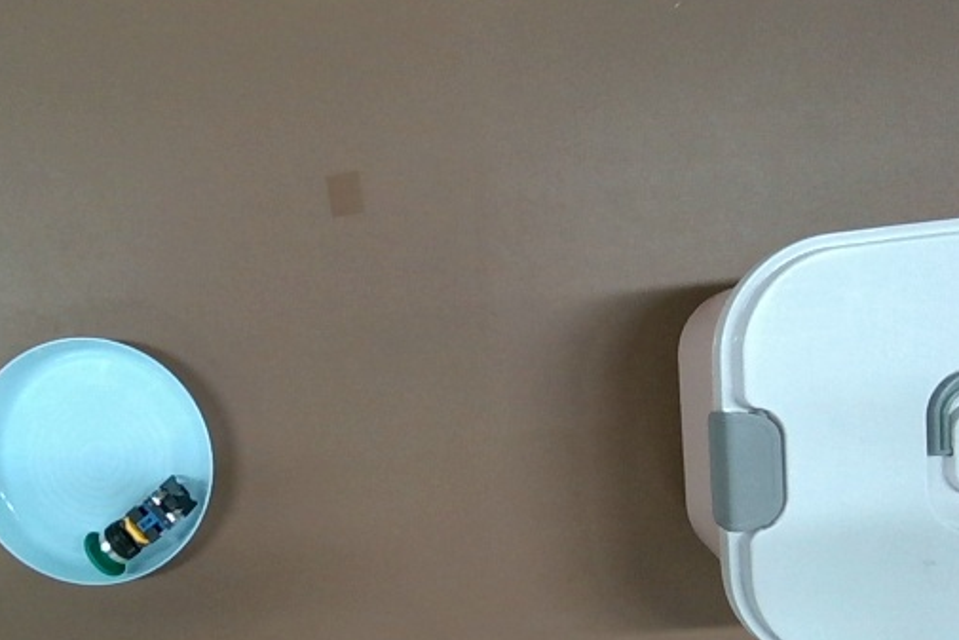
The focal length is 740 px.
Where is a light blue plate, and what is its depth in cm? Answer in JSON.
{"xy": [82, 422], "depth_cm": 55.1}
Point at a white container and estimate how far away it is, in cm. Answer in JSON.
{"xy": [834, 371], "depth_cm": 38.1}
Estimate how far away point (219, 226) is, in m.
0.535
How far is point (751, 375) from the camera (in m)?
0.383
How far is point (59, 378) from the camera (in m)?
0.548
